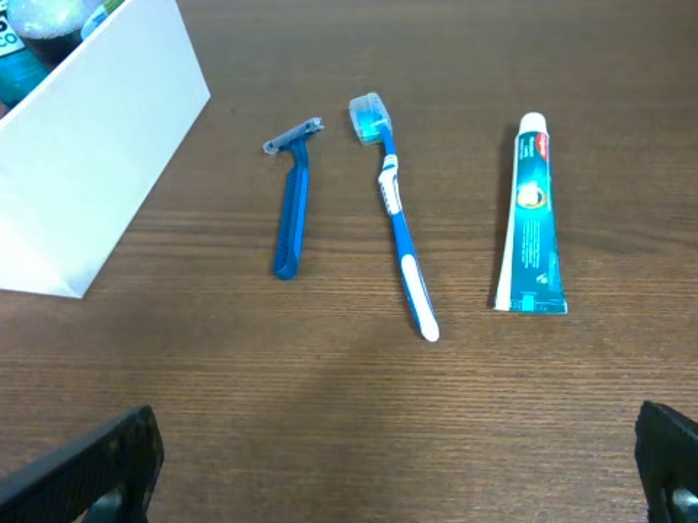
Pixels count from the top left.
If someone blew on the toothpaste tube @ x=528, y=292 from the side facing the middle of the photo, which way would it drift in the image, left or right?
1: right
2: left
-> 1: right
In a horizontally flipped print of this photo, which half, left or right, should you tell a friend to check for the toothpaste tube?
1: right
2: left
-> 2: left
